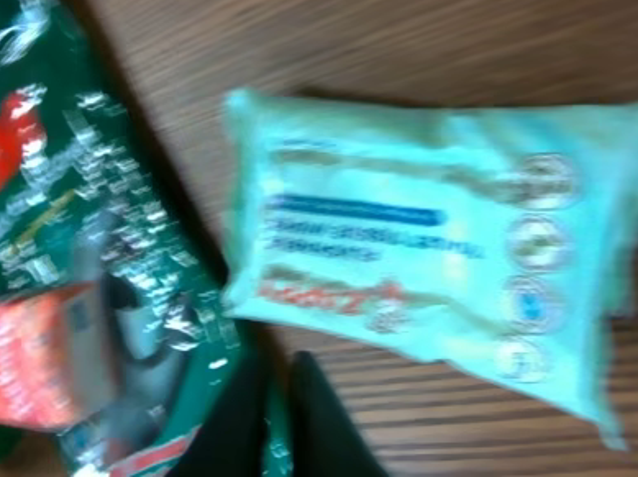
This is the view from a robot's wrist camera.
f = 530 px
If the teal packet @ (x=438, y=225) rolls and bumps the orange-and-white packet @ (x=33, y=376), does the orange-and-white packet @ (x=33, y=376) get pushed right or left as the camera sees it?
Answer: Left.
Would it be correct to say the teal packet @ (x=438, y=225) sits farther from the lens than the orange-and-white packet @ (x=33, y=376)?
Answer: No.
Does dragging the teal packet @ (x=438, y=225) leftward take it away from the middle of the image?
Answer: No.
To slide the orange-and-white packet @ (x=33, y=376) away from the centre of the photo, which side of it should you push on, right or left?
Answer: Right.
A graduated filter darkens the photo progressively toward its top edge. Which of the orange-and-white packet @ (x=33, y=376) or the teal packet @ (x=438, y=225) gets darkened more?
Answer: The teal packet.
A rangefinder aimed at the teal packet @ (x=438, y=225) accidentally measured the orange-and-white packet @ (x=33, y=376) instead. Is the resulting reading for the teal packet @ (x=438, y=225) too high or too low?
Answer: Too high.
